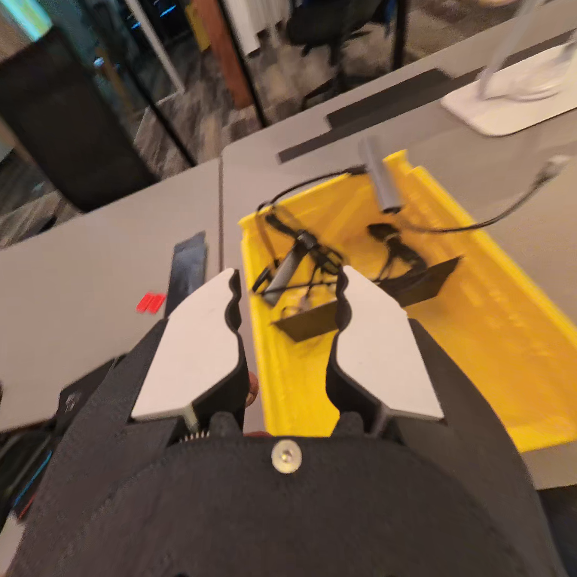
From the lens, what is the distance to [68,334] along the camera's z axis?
48.5cm

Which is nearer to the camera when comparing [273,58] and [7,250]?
[7,250]

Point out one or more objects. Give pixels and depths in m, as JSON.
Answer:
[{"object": "yellow bin", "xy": [487, 359], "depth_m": 0.237}, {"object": "grey counter", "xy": [93, 287], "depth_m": 0.536}]

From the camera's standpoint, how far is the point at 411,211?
292mm

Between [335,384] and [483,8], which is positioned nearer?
[335,384]

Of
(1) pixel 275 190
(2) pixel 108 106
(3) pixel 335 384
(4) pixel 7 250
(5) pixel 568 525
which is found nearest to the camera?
(3) pixel 335 384

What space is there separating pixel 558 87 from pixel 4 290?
1.27m

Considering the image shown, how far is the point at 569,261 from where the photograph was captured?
10.47 inches

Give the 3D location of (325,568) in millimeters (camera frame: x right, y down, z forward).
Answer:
(6, 42, 37)

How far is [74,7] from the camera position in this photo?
11.270 ft

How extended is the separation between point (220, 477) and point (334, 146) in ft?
1.88

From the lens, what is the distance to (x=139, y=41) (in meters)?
4.45

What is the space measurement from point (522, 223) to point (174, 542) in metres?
0.42

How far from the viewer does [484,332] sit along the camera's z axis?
23.0cm

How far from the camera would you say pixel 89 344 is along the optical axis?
1.488ft

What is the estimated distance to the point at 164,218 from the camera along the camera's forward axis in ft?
1.91

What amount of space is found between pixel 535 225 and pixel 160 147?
3.17 meters

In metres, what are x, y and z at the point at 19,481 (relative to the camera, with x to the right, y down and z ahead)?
(-0.332, 0.238, 0.299)
